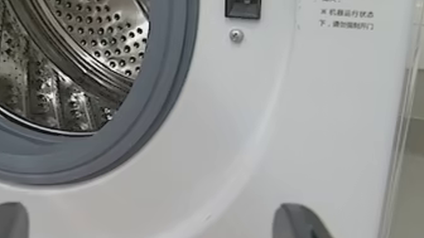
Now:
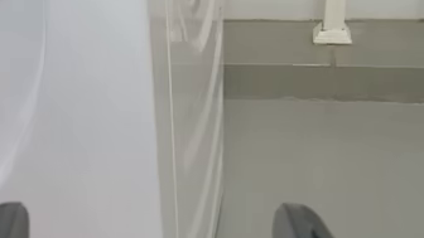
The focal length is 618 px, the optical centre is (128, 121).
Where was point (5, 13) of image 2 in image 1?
[241, 62]
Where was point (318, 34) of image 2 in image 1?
out of view
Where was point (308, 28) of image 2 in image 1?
out of view
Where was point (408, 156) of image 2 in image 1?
out of view
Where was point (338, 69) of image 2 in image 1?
out of view
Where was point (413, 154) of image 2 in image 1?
out of view
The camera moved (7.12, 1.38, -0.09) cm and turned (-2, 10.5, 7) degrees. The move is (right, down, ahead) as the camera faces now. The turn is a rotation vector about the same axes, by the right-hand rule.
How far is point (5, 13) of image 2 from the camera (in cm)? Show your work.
Match in image 1: (241, 62)
Lens distortion: small
Without the rotation = (241, 62) rotated by (2, -10.5, -7) degrees = (118, 35)
Parallax in x = 118 − 5 = 113 px
Pixels from centre = 118 − 128 = -10 px
Depth = (focal length × move right − pixels from centre × move ahead) / parallax = (618 × 7.12 − (-10) × (-0.09)) / 113 = (4400.16 − 0.9) / 113 = 4399.26 / 113 = 38.9 cm
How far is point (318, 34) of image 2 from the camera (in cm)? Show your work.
Match in image 1: out of view, so can't triangulate
Depth by eye ≈ 117.6 cm
